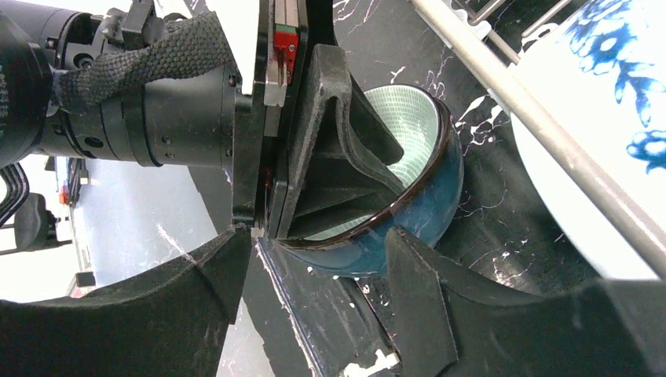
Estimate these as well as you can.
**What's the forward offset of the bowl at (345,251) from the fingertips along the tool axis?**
0.6 centimetres.

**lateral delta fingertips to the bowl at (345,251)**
1.4 centimetres right.

